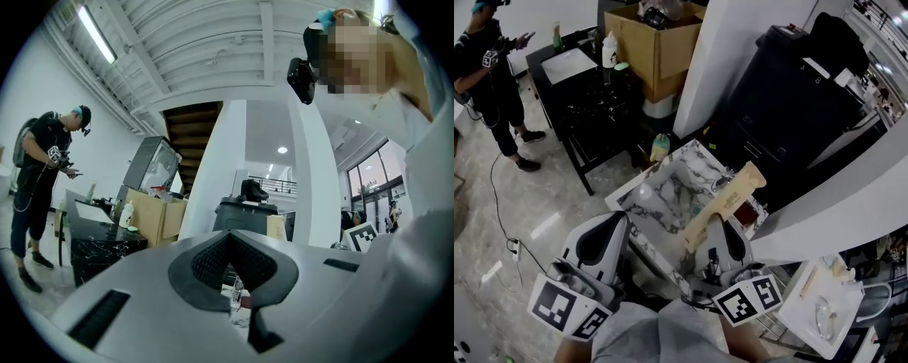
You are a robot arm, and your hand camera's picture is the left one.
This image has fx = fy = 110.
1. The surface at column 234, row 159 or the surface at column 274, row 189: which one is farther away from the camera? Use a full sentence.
Of the surface at column 234, row 159 and the surface at column 274, row 189, the camera is farther from the surface at column 274, row 189.
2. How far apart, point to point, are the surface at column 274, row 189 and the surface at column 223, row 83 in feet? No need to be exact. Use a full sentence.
The direct distance between the surface at column 274, row 189 and the surface at column 223, row 83 works out to 22 feet.
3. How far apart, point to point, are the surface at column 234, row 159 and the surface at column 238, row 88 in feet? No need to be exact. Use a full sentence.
In the real scene, the surface at column 234, row 159 and the surface at column 238, row 88 are separated by 4 feet, point to point.
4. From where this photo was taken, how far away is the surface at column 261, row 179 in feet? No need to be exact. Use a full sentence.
Seen from the camera, the surface at column 261, row 179 lies at a depth of 23 feet.
